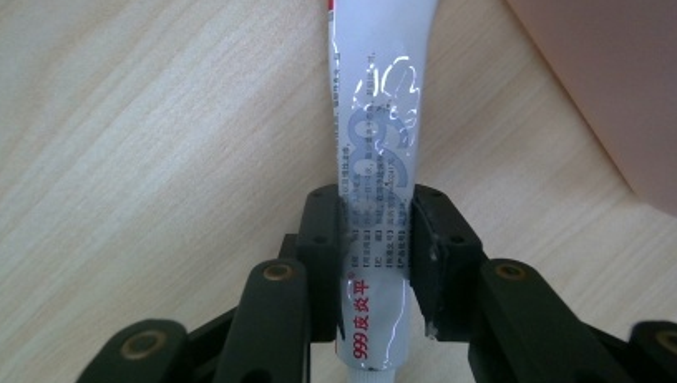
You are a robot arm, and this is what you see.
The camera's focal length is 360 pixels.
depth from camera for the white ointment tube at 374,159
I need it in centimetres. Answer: 9.0
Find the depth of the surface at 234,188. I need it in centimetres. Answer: 11.7
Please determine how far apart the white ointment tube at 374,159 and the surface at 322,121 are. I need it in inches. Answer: 1.3
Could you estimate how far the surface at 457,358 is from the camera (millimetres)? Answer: 143
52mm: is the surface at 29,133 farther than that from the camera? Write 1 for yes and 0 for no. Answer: 1
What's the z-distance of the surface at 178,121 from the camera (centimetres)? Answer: 11.0
